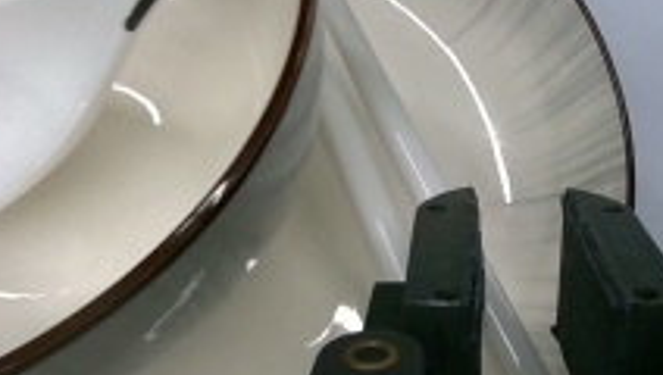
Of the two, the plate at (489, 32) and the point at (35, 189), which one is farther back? the plate at (489, 32)
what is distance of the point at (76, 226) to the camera approx. 0.137 metres
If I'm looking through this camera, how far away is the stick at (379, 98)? approx. 0.141 metres
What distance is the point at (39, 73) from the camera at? approx. 0.129 metres
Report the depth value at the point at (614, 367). approx. 0.070 metres
